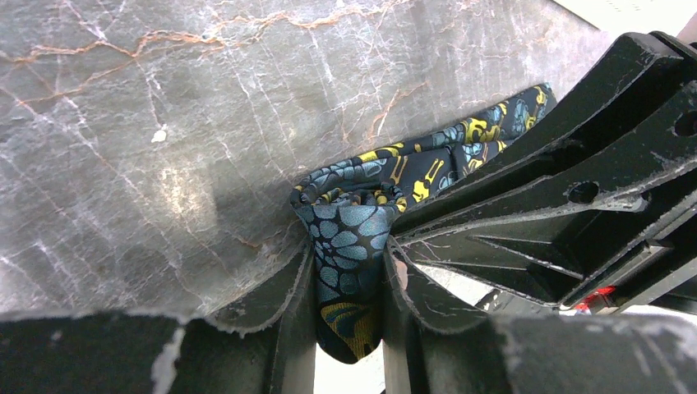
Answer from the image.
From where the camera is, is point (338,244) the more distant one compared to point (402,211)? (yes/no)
No.
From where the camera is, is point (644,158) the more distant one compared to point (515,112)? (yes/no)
No.
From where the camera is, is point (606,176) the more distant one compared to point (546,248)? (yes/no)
No.
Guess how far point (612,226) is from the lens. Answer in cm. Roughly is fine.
13 centimeters.
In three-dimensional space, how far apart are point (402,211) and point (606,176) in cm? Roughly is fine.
9 centimeters.
